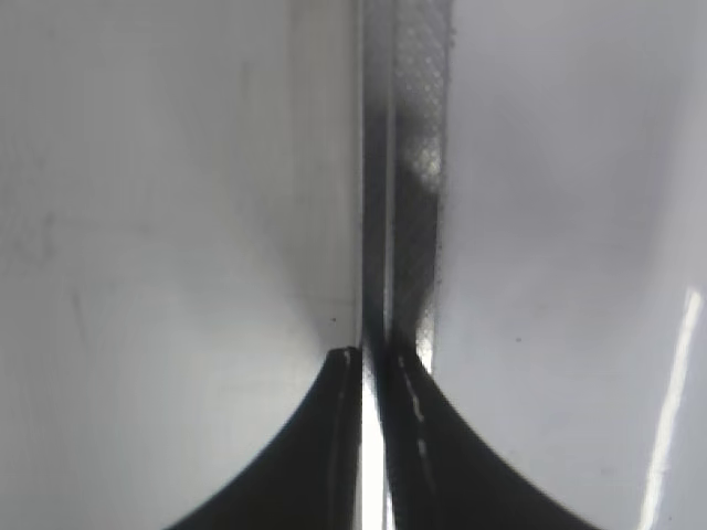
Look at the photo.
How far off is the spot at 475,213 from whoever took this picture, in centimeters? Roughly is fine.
11 centimeters.
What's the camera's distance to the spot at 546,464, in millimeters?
135 millimeters.
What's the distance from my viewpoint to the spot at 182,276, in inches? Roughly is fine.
5 inches.
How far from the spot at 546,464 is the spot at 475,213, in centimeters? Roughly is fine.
7 centimeters.
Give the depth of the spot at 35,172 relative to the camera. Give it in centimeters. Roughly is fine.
11 centimeters.
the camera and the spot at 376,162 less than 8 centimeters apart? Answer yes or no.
No.
